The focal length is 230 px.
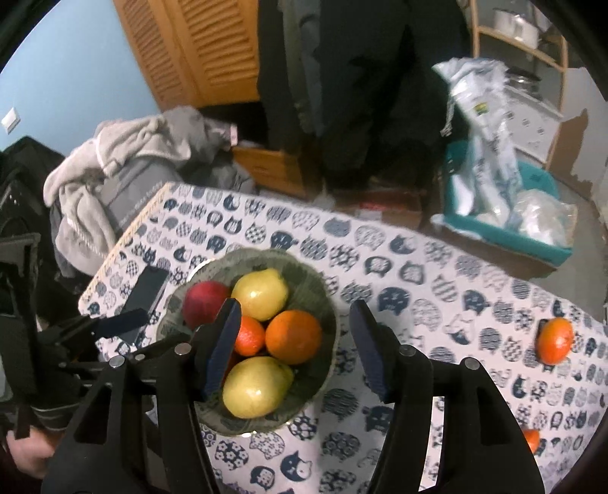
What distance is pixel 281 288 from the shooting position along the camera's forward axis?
0.283 m

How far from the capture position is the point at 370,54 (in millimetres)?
297

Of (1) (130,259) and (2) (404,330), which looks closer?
(2) (404,330)

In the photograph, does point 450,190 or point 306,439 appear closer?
point 306,439

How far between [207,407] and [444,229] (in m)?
0.494

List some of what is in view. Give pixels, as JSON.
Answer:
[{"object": "teal bin", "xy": [505, 228]}]

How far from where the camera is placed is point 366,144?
1.569 feet

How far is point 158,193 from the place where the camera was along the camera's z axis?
0.519m

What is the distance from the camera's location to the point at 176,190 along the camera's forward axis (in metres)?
0.504

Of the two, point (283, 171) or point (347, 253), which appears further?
point (283, 171)

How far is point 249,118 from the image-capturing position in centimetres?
91.6

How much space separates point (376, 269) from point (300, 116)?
1.370 ft

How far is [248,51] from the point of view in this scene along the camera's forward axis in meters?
0.480

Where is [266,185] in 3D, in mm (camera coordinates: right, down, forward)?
(-111, -250, 943)

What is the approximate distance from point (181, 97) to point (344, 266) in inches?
37.39

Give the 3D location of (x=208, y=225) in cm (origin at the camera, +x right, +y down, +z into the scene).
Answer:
(-16.5, -4.0, 43.3)

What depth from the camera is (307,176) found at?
82.4 cm

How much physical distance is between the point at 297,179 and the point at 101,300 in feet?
2.366
